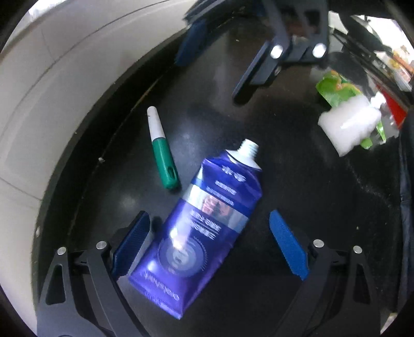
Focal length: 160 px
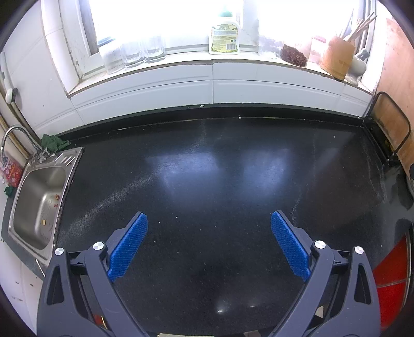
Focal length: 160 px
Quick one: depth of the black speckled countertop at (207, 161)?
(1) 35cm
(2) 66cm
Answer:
1
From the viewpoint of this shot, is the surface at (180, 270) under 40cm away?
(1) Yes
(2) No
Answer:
1
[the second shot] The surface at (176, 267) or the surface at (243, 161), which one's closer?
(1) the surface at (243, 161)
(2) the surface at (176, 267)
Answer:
2
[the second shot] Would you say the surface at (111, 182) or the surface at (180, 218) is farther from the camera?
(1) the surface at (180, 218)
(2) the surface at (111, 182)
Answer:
2
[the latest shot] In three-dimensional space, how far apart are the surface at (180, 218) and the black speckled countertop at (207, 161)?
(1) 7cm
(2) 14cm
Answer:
2
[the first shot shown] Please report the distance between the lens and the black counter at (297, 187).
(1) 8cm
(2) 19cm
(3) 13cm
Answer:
3
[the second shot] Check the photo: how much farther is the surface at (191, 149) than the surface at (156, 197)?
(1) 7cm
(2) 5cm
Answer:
1
